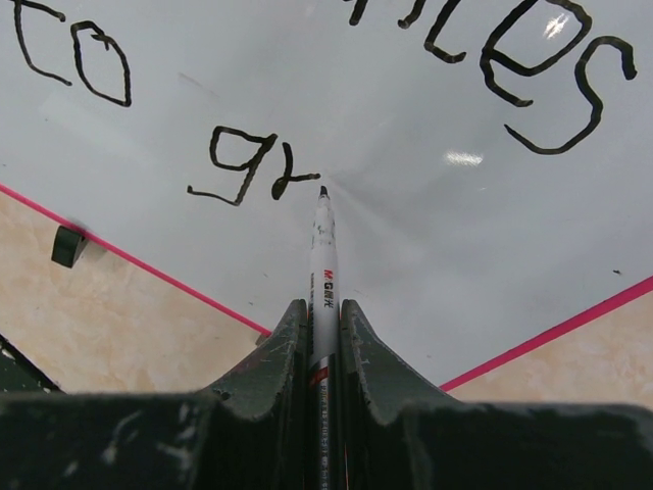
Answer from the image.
Q1. Is the camera more than 61 millimeters away from the marker @ (322, 255)?
A1. Yep.

Q2. How far does the surface at (587, 181) lie from the point of view of this shot, in millimetres?
A2. 150

Q3. what depth is the surface at (366, 232) at
Measure in millimetres.
A3. 202

Q4. Find the distance between the surface at (585, 37) and the camera. Measure in millimetres.
A4. 122

Q5. the surface at (332, 88) further from lens than the surface at (420, 285)
A5. Nope.

Q6. What depth does the camera see the surface at (536, 256) at, in millimetres?
A6. 180

